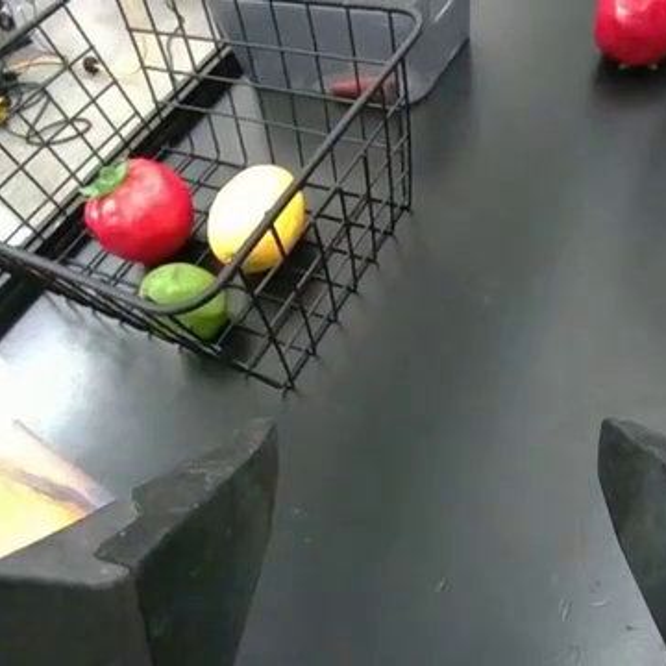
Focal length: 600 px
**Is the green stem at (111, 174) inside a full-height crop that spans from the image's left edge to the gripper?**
yes

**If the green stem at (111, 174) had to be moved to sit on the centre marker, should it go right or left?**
right

